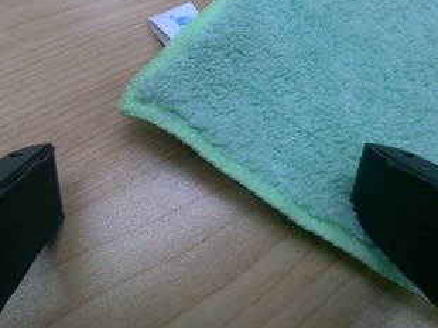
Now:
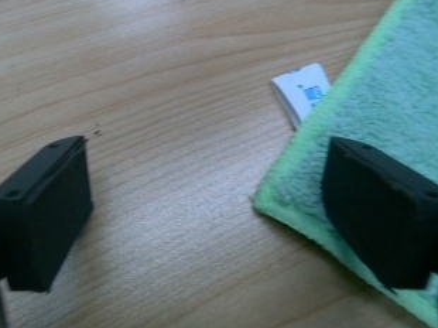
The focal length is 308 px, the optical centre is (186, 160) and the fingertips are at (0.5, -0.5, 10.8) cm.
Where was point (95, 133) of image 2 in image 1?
out of view
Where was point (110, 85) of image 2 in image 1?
out of view
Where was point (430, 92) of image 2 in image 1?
[296, 14]
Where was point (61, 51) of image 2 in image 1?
out of view
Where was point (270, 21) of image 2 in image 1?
out of view
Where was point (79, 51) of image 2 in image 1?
out of view
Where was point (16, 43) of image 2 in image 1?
out of view
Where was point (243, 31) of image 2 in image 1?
out of view
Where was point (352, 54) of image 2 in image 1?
out of view
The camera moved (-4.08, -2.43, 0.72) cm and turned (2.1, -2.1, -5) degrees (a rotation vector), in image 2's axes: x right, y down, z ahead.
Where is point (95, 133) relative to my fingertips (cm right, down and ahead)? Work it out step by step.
Match in image 1: out of view, so can't triangulate
Estimated depth ≈ 11.4 cm
Right of the camera = (x - centre x) * depth / focal length = (95 - 186) * 11.4 / 308 = -3.4 cm
Down from the camera = (y - centre y) * depth / focal length = (133 - 160) * 11.4 / 308 = -1.0 cm
From the fingertips = (right, down, depth) - fingertips = (-3.4, -1.0, 11.4) - (0.5, -0.5, 10.8) = (-3.9, -0.5, 0.6) cm
If I closed now, would that point be between the fingertips? maybe
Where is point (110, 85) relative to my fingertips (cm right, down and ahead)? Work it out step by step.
Match in image 1: out of view, so can't triangulate
Estimated depth ≈ 12.4 cm
Right of the camera = (x - centre x) * depth / focal length = (110 - 186) * 12.4 / 308 = -3.1 cm
Down from the camera = (y - centre y) * depth / focal length = (85 - 160) * 12.4 / 308 = -3.0 cm
From the fingertips = (right, down, depth) - fingertips = (-3.1, -3.0, 12.4) - (0.5, -0.5, 10.8) = (-3.6, -2.5, 1.6) cm
If I closed now, would that point be between the fingertips? no
